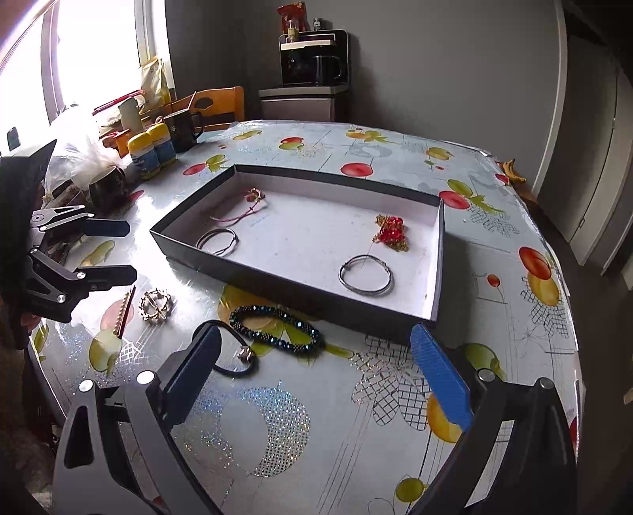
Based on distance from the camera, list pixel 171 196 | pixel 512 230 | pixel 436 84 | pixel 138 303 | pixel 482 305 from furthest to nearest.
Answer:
pixel 436 84
pixel 171 196
pixel 512 230
pixel 138 303
pixel 482 305

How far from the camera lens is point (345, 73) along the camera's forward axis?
105.9cm

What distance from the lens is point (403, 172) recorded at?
0.377 m

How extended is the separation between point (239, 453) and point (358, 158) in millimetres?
459

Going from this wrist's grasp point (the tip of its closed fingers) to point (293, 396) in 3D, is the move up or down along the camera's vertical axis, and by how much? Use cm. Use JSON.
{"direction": "down", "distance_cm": 5.8}

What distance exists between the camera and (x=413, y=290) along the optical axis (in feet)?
0.672

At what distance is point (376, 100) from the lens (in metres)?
1.142

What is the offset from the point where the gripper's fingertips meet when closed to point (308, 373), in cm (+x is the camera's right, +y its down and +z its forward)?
(-0.4, 4.5, 3.3)

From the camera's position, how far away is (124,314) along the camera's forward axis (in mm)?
198

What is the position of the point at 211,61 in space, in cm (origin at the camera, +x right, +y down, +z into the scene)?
(-57.5, -111.8, 94.2)

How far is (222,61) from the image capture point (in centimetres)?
101.1

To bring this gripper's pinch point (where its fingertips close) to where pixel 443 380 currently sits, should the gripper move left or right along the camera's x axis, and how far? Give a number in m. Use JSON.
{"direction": "right", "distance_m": 0.048}

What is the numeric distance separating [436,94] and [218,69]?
1240 millimetres

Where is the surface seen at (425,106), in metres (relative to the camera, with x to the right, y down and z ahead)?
(0.621, -0.852, 1.056)

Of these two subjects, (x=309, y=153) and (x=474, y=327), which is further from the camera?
(x=309, y=153)

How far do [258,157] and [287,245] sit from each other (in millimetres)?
289

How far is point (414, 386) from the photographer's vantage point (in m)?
0.147

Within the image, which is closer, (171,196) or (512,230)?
(512,230)

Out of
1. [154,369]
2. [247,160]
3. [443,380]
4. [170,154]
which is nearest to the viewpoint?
[443,380]

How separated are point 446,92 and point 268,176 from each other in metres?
1.278

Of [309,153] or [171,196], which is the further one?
[309,153]

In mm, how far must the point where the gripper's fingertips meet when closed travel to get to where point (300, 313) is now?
70

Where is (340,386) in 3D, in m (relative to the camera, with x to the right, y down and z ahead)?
(0.019, 0.088, 0.154)

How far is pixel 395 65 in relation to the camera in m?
0.954

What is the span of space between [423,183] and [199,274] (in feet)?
1.136

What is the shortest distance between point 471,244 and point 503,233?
2.99 inches

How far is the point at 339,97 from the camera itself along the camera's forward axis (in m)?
1.019
